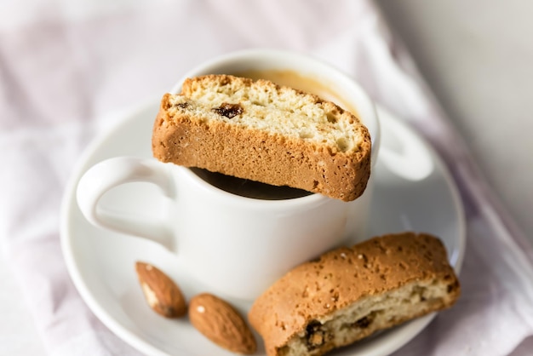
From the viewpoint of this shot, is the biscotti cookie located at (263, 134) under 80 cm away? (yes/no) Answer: Yes.
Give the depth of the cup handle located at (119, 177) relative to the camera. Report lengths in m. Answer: 0.314
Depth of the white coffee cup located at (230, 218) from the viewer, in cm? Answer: 31.5
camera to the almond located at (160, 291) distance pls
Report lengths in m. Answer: 0.335
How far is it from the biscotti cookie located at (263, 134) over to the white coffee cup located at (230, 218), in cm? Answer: 2.7
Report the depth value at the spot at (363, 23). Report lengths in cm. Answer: 44.8
